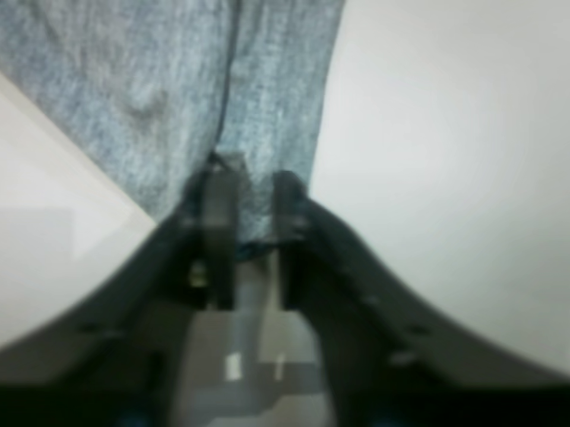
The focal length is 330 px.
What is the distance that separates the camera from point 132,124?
0.344 feet

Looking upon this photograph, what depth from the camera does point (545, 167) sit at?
141mm

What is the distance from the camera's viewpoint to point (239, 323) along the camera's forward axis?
0.13 meters

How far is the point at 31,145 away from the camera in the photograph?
0.11m

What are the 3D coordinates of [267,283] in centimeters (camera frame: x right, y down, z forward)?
(-0.7, 2.6, 12.1)

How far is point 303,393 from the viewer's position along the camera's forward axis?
0.13m

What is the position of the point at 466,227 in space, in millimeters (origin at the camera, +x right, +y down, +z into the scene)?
(75, 6, 138)

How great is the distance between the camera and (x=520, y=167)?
0.14 metres

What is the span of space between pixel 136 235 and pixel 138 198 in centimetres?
1.5

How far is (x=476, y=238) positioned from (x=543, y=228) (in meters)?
0.03

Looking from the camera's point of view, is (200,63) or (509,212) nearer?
(200,63)

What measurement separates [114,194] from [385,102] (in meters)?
0.11

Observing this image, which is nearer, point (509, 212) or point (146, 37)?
point (146, 37)

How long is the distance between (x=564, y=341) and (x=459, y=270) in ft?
0.21

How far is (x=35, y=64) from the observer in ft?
0.32

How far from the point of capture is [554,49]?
0.447ft

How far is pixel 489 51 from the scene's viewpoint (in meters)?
0.13

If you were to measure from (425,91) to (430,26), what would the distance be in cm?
2.5

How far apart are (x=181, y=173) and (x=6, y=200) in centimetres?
6.4

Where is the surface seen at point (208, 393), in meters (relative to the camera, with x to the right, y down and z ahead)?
(-0.030, 0.071, 0.127)
